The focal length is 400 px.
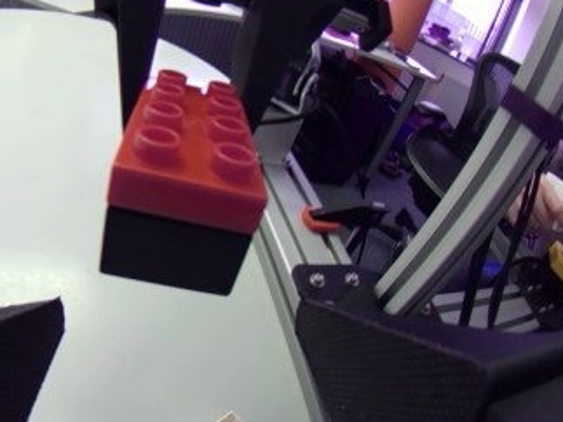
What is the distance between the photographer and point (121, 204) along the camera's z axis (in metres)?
0.073

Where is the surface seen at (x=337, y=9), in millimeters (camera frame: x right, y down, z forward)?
(25, -75, 137)

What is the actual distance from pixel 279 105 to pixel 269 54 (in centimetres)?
33.1

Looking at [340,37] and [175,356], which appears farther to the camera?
[340,37]

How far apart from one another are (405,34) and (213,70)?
78.57 inches

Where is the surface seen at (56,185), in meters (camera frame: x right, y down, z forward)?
(-0.226, -0.026, 0.356)

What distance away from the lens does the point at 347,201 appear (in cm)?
193.3

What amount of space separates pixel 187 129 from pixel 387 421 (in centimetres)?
7.8

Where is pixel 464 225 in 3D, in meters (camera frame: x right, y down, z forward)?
(0.111, 0.009, 0.220)

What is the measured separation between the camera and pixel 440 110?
157.3cm

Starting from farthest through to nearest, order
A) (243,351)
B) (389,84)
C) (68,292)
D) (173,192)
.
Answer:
(389,84) > (243,351) > (68,292) > (173,192)

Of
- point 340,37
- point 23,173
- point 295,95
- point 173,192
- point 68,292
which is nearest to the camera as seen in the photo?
point 173,192

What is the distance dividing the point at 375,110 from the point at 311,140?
35.6 centimetres

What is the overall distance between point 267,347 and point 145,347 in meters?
0.103

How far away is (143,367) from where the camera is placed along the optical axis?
0.866 ft

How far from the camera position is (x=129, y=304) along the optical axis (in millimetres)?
297

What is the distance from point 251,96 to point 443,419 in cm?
10.8

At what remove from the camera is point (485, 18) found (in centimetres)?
316.6

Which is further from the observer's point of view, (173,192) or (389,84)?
(389,84)

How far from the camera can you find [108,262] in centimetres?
7.9

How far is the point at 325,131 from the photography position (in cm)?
178.9

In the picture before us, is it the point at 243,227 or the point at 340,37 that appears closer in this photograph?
the point at 243,227

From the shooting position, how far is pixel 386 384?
70 mm
